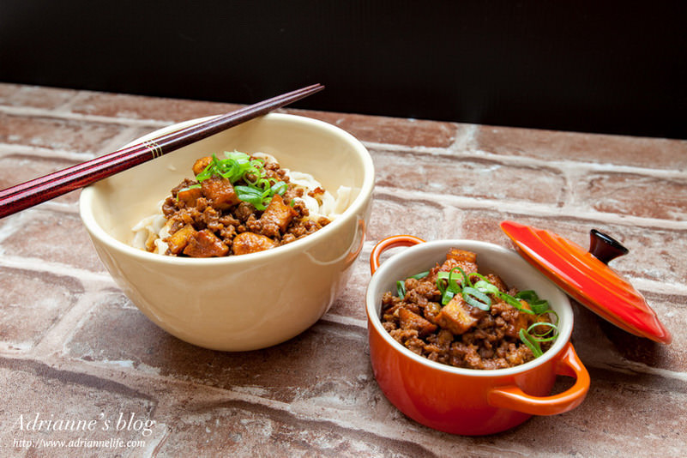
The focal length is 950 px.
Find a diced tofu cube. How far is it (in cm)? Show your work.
Pixel: (205, 245)
Edge pixels: (187, 244), (228, 247)
Apparent size = √((228 - 187)² + (247 - 244)²) = 41 px
Real size ≈ 2.1 cm
Depth = focal length × real size / apparent size = 950 × 2.1 / 41 = 48.7 cm
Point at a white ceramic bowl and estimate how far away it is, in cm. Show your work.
Pixel: (250, 278)
Edge pixels: (111, 273), (370, 201)
Apparent size = √((370 - 111)² + (273 - 201)²) = 269 px
Real size ≈ 13.9 cm
Depth = focal length × real size / apparent size = 950 × 13.9 / 269 = 49.1 cm
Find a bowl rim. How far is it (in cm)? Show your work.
Pixel: (249, 256)
Edge pixels: (89, 231), (372, 174)
Apparent size = √((372 - 89)² + (231 - 174)²) = 289 px
Real size ≈ 14.6 cm
Depth = focal length × real size / apparent size = 950 × 14.6 / 289 = 48.0 cm
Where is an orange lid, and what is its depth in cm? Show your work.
Pixel: (588, 276)
Edge pixels: (503, 221), (671, 338)
Apparent size = √((671 - 503)² + (338 - 221)²) = 205 px
Real size ≈ 10.4 cm
Depth = focal length × real size / apparent size = 950 × 10.4 / 205 = 48.2 cm
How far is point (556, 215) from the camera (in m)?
0.653
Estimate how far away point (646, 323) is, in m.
0.469
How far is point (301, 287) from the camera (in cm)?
47.9
